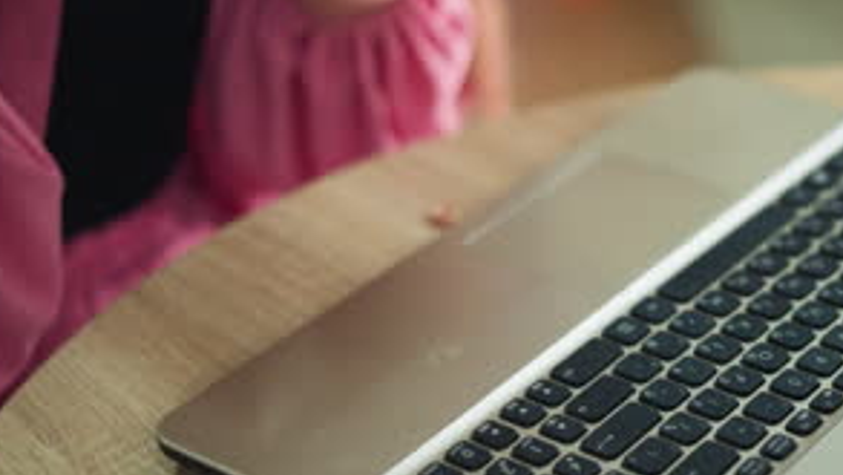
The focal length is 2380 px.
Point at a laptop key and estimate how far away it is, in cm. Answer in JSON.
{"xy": [726, 254], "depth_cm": 120.3}
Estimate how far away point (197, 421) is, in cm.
110.7
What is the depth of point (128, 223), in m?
1.474
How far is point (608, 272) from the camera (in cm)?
120.1
